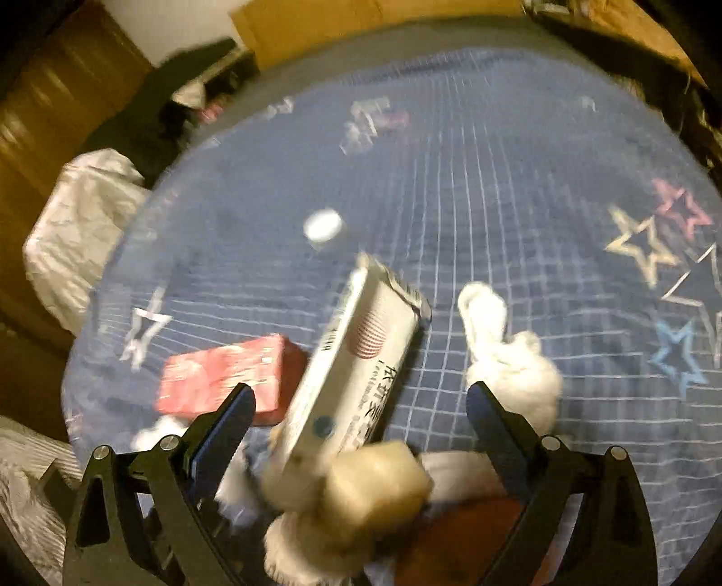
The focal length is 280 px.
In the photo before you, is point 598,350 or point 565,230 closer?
point 598,350

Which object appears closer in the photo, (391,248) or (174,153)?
(391,248)

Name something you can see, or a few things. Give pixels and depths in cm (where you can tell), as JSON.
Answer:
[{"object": "tan block", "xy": [375, 487]}, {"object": "long white box", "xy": [361, 361], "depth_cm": 14.5}]

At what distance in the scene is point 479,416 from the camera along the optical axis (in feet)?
0.302

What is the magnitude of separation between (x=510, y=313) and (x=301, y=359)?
15.1 cm

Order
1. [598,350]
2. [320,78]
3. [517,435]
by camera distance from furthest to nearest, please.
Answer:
1. [320,78]
2. [598,350]
3. [517,435]

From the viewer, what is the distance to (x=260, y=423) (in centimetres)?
18.6

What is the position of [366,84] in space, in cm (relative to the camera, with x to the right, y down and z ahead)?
(1.0, -47.5, 45.2)

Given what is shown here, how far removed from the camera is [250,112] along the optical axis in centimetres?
72.2

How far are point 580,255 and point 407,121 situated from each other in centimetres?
29.5

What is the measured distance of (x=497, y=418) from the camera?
0.259 ft

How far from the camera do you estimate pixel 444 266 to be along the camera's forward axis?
207mm

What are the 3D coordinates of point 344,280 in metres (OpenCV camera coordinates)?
(-0.015, -0.023, 0.237)

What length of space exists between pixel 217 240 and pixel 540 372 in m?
0.407

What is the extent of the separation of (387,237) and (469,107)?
0.253 meters

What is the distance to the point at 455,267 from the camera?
7.98 inches

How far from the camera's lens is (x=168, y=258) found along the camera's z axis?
0.411m

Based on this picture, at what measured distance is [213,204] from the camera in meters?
0.427
